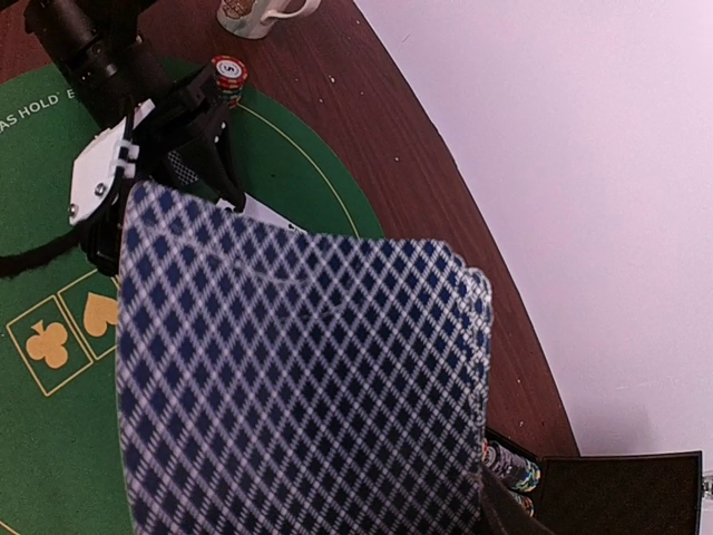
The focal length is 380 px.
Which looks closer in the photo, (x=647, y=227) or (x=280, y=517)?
(x=280, y=517)

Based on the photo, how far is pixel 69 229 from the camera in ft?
0.715

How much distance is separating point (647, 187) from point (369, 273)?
1.617 ft

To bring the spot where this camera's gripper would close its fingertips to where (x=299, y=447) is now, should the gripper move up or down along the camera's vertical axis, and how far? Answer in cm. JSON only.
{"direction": "up", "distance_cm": 2.7}

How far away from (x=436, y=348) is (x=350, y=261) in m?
0.022

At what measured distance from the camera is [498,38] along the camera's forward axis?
1.533 feet

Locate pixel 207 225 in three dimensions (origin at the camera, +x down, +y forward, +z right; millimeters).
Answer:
(-5, 49, -21)

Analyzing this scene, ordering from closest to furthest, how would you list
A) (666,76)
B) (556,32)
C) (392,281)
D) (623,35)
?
(392,281) < (666,76) < (623,35) < (556,32)

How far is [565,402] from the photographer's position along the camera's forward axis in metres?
0.529

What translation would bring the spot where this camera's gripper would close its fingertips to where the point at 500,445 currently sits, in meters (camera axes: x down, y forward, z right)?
(0.137, 0.260, 0.146)

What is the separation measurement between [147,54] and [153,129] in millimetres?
49

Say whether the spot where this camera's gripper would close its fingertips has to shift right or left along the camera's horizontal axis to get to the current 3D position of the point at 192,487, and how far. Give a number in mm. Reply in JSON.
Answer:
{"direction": "left", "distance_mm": 23}

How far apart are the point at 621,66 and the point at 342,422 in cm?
53.2

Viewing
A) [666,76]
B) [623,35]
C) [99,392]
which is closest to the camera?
[99,392]

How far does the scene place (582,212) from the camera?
45.8cm

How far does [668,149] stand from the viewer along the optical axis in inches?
13.71

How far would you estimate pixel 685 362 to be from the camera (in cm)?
37.9

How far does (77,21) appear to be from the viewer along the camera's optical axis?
137 mm

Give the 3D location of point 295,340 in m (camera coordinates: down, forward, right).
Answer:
(0.012, 0.056, -0.010)

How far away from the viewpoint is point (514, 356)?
0.481 m

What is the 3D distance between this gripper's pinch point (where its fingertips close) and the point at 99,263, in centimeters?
15.1

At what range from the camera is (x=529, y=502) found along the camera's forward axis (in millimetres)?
341

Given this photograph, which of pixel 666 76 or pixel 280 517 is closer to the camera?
pixel 280 517

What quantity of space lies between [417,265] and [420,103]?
1.926 feet

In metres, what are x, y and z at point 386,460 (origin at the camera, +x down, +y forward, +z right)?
(0.034, 0.059, 0.004)

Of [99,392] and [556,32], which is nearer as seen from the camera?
[99,392]
